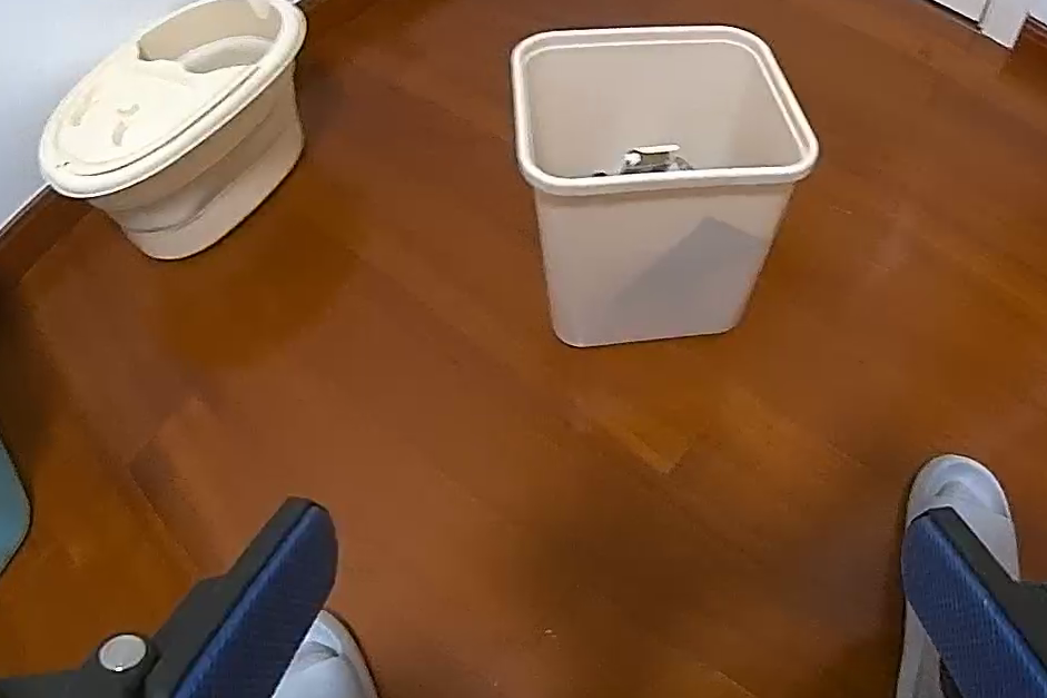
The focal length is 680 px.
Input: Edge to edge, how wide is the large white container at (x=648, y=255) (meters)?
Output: 0.218
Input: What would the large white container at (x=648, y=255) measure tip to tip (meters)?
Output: 0.306
